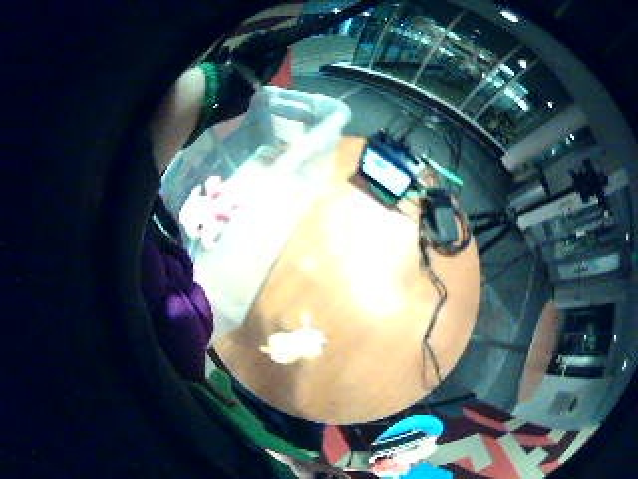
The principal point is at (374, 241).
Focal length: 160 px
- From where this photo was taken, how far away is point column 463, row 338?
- 13.2 inches
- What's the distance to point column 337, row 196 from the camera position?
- 14.4 inches
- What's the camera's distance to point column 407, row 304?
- 12.8 inches
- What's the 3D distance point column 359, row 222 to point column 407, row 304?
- 8.1 inches
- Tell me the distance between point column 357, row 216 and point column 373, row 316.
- 8.5 inches
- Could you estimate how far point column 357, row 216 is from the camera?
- 14.2 inches
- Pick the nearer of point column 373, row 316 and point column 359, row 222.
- point column 373, row 316
